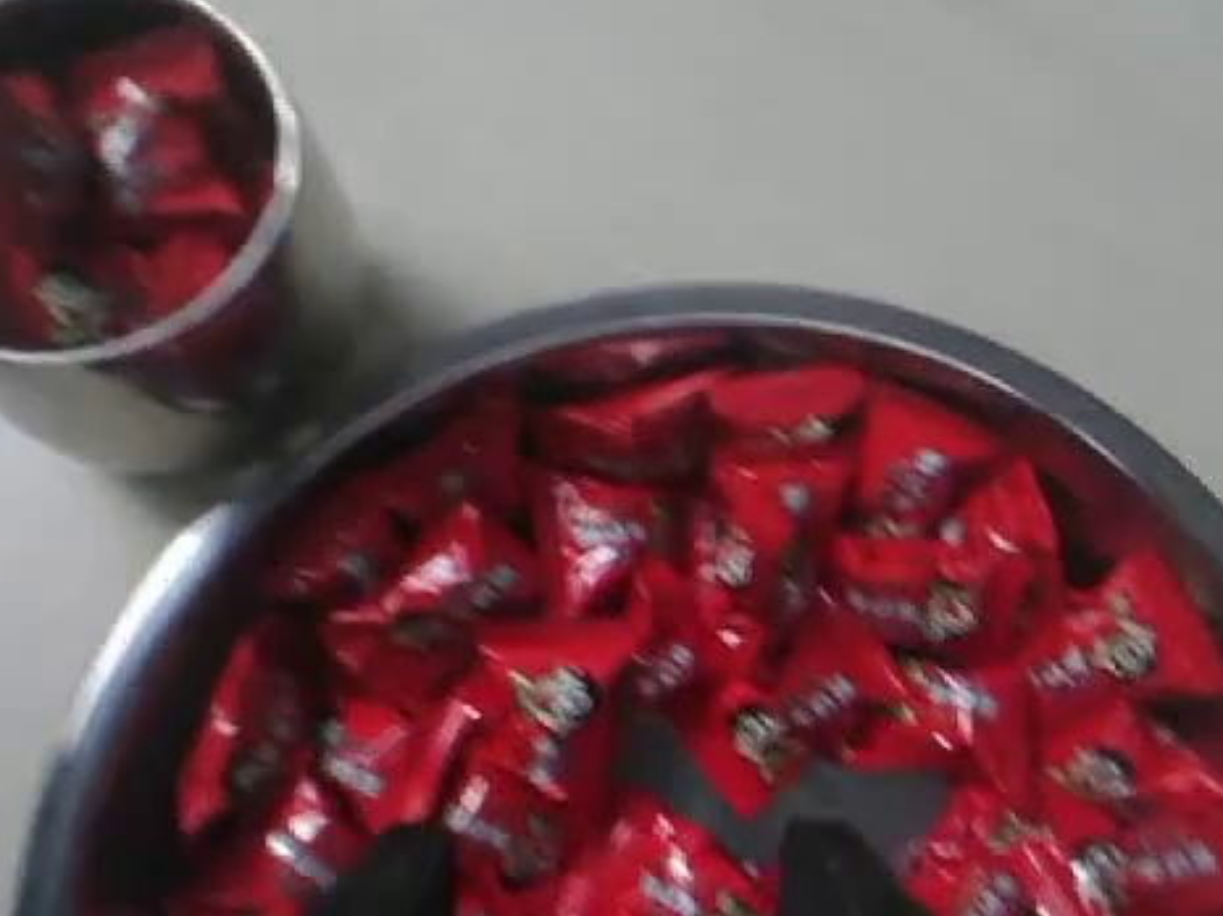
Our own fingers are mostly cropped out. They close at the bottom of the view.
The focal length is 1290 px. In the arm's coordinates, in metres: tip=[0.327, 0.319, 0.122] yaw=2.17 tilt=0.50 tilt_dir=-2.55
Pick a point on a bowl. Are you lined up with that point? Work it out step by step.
Bowl: pixel (101, 848)
Spot straight below the gripper: (603, 834)
Gap right in the image ≈ -0.085 m
Gap up in the image ≈ -0.002 m
Image right, in the arm's axes = (cos(yaw), sin(yaw)) = (cos(2.17), sin(2.17)) = (-0.564, 0.826)
Image up, in the arm's axes = (-sin(yaw), cos(yaw)) = (-0.826, -0.564)
Move = gap right × image right + gap up × image up = -0.085 × (-0.564, 0.826) + (-0.002) × (-0.826, -0.564) = (0.050, -0.069) m
New position = tip + move = (0.327, 0.319) + (0.050, -0.069) = (0.377, 0.250) m
Length of the move = √(0.050² + (-0.069)²) = 0.085 m
Lined up (within 0.02 m)? 0.085 ≥ 0.02, so no
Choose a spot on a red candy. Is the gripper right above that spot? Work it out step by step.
Red candy: pixel (927, 451)
Spot straight below the gripper: (603, 834)
Gap right in the image ≈ 0.060 m
Gap up in the image ≈ 0.074 m
Image right, in the arm's axes = (cos(yaw), sin(yaw)) = (cos(2.17), sin(2.17)) = (-0.564, 0.826)
Image up, in the arm's axes = (-sin(yaw), cos(yaw)) = (-0.826, -0.564)
Move = gap right × image right + gap up × image up = 0.060 × (-0.564, 0.826) + 0.074 × (-0.826, -0.564) = (-0.095, 0.008) m
New position = tip + move = (0.327, 0.319) + (-0.095, 0.008) = (0.232, 0.327) m
Length of the move = √((-0.095)² + 0.008²) = 0.095 m
Lined up (within 0.02 m)? 0.095 ≥ 0.02, so no
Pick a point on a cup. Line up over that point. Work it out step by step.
Cup: pixel (167, 398)
Spot straight below the gripper: (603, 834)
Gap right in the image ≈ -0.071 m
Gap up in the image ≈ 0.069 m
Image right, in the arm's axes = (cos(yaw), sin(yaw)) = (cos(2.17), sin(2.17)) = (-0.564, 0.826)
Image up, in the arm's axes = (-sin(yaw), cos(yaw)) = (-0.826, -0.564)
Move = gap right × image right + gap up × image up = -0.071 × (-0.564, 0.826) + 0.069 × (-0.826, -0.564) = (-0.017, -0.098) m
New position = tip + move = (0.327, 0.319) + (-0.017, -0.098) = (0.310, 0.221) m
Length of the move = √((-0.017)² + (-0.098)²) = 0.099 m
Lined up already (within 0.02 m)? 0.099 ≥ 0.02, so no
